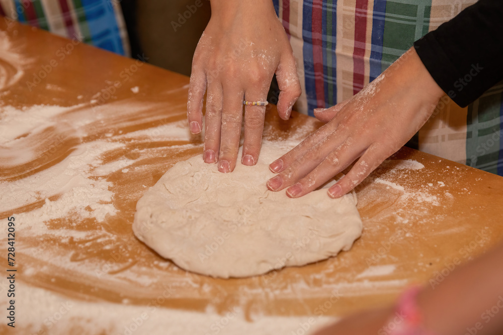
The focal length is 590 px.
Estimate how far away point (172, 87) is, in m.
0.739
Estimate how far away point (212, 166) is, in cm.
56.8
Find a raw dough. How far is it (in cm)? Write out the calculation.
Position in the image: (241, 221)
Edge pixels: (137, 213), (360, 229)
Span in pixels = √((360 − 137)² + (229 − 213)²) = 224 px
Real span ≈ 19.5 cm
Distance from the camera = focal length × real span ÷ span in pixels = 590 × 19.5 ÷ 224 = 51.4 cm
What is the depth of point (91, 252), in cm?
50.3
